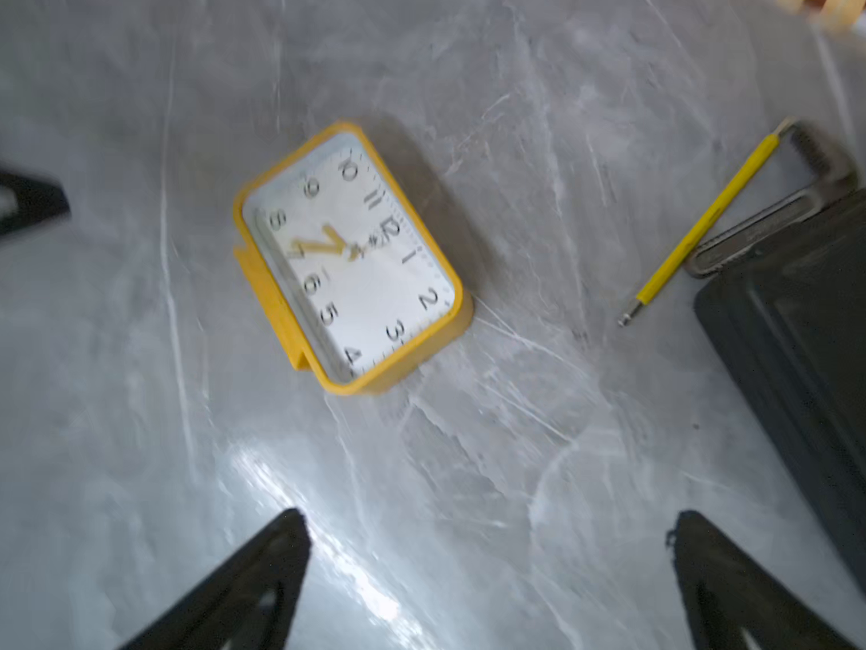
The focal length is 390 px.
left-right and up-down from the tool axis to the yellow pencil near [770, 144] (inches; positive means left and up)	(-7.4, 2.6)
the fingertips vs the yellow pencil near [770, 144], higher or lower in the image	lower
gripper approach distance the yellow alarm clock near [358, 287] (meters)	0.159
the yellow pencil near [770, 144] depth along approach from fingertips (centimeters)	21.6
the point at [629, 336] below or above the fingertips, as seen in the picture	above
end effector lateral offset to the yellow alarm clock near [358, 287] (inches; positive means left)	3.2
